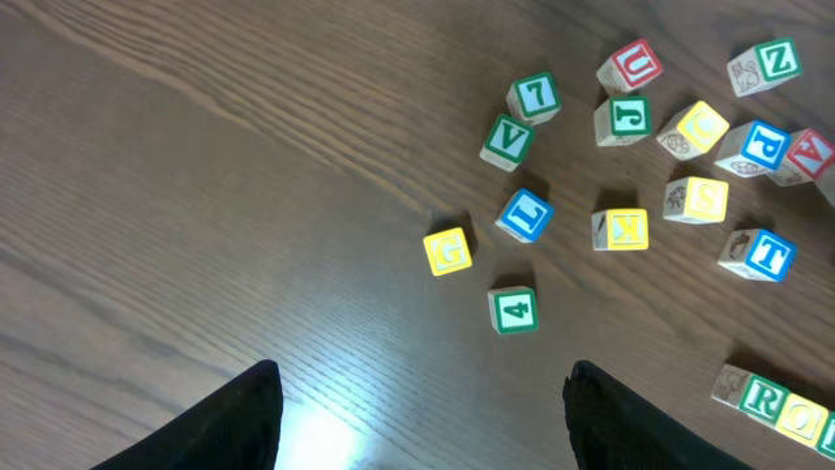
I'd like to know the width of the yellow block at pixel (x=448, y=252).
[A] 2.0 cm
[B] 0.8 cm
[C] 3.1 cm
[D] 1.3 cm
-> [C] 3.1 cm
Could you tell me how far apart the yellow block at pixel (x=448, y=252) and the yellow cube at pixel (x=619, y=223) really are?
[A] 24.7 cm
[B] 3.5 cm
[C] 12.9 cm
[D] 6.7 cm
-> [C] 12.9 cm
